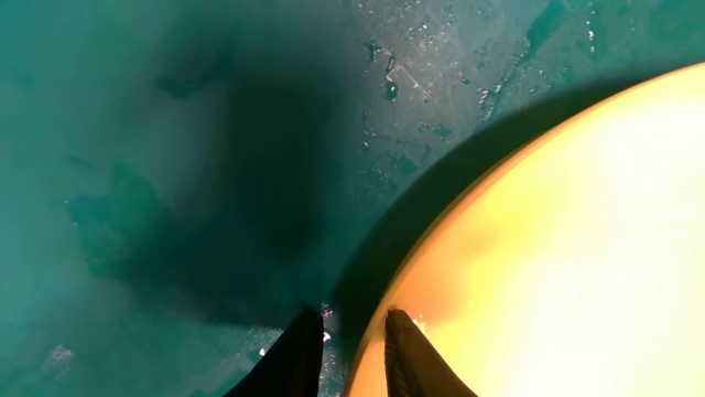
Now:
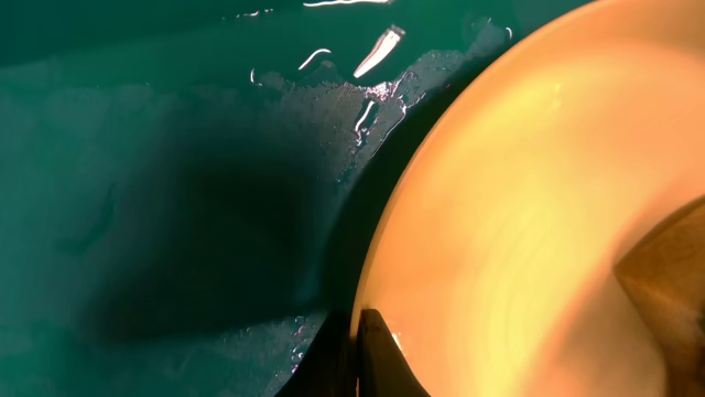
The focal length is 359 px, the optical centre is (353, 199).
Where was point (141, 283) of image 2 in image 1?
[241, 153]
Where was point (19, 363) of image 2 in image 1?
[94, 207]
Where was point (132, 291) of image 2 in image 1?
[229, 160]
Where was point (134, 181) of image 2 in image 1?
[264, 29]
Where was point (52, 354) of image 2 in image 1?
[128, 207]
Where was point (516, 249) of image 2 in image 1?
[656, 225]
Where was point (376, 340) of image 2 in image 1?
on the gripper
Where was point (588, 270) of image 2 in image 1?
out of view
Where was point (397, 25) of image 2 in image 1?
out of view
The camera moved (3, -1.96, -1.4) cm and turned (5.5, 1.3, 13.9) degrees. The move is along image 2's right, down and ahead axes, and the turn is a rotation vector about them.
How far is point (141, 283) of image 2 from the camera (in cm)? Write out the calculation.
Match in image 1: (241, 153)
Lens distortion: small
Corrected for the turn = (241, 153) rotated by (-5.5, -1.3, -13.9) degrees = (229, 216)
Parallax in x = 229 − 141 = 88 px
Pixels from centre = 229 − 353 = -124 px
Depth = (focal length × move right − pixels from centre × move ahead) ÷ parallax = (359 × 3 − (-124) × (-1.4)) ÷ 88 = (1077 − 173.6) ÷ 88 = 903.4 ÷ 88 = 10.3 cm
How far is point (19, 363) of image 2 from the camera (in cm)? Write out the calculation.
Match in image 1: (94, 207)
Lens distortion: small
Corrected for the turn = (94, 207) rotated by (-5.5, -1.3, -13.9) degrees = (91, 307)
Parallax in x = 91 − 19 = 72 px
Pixels from centre = 91 − 353 = -262 px
Depth = (focal length × move right − pixels from centre × move ahead) ÷ parallax = (359 × 3 − (-262) × (-1.4)) ÷ 72 = (1077 − 366.8) ÷ 72 = 710.2 ÷ 72 = 9.9 cm
